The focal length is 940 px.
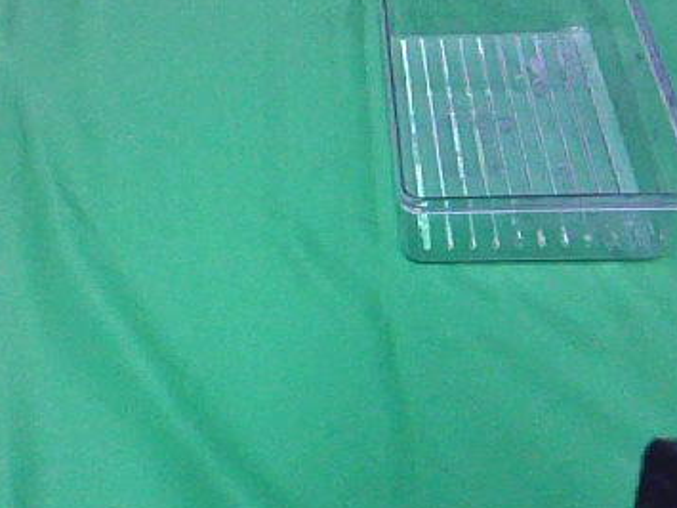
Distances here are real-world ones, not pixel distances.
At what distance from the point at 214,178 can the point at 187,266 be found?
0.06m

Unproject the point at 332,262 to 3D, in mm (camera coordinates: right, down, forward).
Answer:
(-3, 4, 456)

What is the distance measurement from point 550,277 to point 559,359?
4.6 centimetres

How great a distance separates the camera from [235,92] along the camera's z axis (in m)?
0.53

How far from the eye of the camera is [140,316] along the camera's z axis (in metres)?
0.43

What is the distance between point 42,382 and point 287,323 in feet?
0.37

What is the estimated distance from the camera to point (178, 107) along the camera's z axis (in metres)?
0.52

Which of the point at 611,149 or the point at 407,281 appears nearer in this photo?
the point at 407,281

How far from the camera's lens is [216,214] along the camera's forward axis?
0.47 meters

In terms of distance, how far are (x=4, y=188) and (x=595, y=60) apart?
335 mm

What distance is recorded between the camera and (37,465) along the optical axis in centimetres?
38.2

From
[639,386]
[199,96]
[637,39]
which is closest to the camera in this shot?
[639,386]

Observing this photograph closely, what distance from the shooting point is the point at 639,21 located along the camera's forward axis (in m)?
0.49

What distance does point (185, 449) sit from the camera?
0.39m

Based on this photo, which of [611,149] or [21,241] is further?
[611,149]

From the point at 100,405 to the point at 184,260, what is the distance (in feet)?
0.28

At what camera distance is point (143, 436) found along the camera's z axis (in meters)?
0.39

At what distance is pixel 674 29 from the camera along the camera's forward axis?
576 millimetres

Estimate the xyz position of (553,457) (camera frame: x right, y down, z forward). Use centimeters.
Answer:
(8.7, 8.3, 39.5)

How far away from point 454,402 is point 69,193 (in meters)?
0.22

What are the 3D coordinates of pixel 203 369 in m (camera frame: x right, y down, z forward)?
(-0.060, 0.051, 0.415)

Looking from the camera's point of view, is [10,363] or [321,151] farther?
[321,151]

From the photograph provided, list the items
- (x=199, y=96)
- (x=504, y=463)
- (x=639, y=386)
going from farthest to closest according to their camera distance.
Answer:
(x=199, y=96) > (x=639, y=386) > (x=504, y=463)
